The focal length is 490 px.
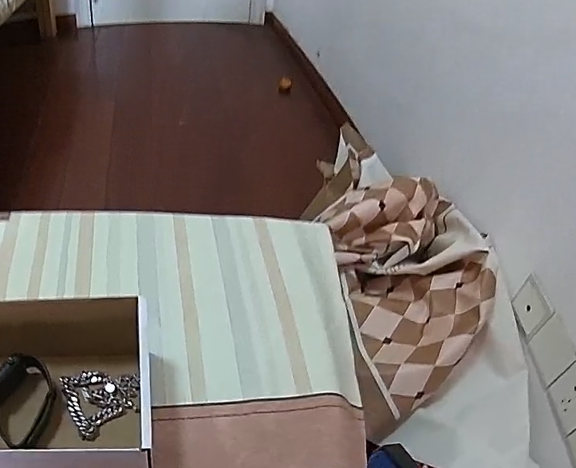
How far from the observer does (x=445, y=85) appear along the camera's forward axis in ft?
3.293

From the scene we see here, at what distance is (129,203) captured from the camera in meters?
1.189

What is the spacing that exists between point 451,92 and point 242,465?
2.942 feet

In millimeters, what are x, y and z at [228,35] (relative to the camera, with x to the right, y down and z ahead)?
(-237, -947, 2200)

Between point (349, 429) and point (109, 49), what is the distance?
2.004 m

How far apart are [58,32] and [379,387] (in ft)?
7.234

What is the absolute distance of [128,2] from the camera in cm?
214.2

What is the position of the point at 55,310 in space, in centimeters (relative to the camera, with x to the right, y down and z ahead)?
(-16.5, 5.3, 32.0)

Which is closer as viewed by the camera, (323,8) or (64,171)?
(64,171)

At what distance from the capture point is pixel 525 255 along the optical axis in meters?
0.786

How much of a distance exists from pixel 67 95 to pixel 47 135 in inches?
11.36

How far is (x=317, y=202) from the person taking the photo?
102.1 cm

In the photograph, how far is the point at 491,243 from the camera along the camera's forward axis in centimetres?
88.3

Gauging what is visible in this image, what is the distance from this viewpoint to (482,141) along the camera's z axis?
895mm

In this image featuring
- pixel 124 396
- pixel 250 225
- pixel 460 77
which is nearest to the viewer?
pixel 124 396

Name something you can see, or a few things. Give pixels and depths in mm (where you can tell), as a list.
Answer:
- silver chain (98,400)
- table (96,253): 448 mm
- black band (22,402)
- checked cloth (415,262): 843 mm

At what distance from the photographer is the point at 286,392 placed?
1.232 ft

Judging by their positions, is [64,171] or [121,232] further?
[64,171]
